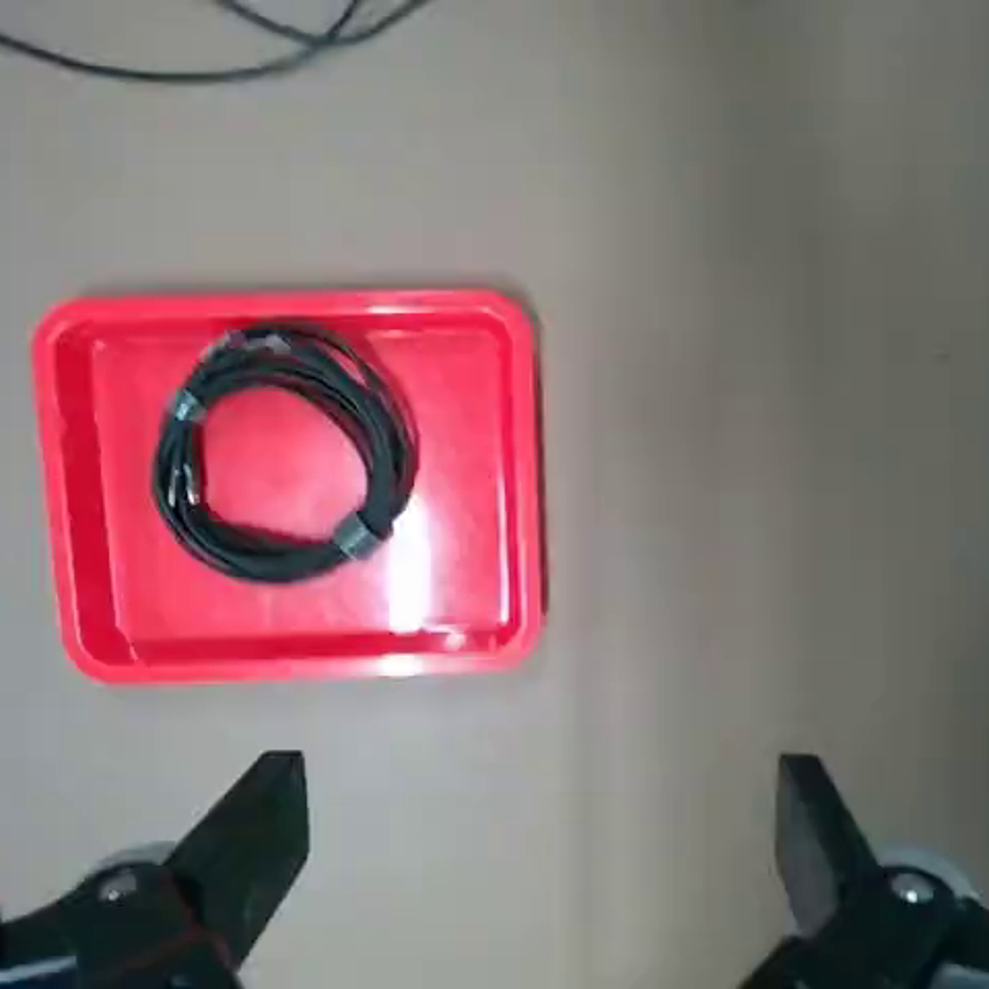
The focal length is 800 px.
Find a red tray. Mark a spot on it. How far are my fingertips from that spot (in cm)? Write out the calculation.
Where the fingertips would meet: at (548, 765), depth ≈ 15.6 cm
Red tray: at (444, 598), depth ≈ 58.8 cm
Forward = object depth - fingertip depth = 58.8 - 15.6 = 43.2 cm
Right of the fingertips ≈ -9.9 cm
Down from the fingertips ≈ 1.7 cm
Total distance = sqrt(forward^2 + right^2 + down^2) = sqrt(43.2^2 + (-9.9)^2 + 1.7^2) = 44.4 cm
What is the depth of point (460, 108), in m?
0.549
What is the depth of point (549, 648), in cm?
59.4
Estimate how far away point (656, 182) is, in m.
0.561
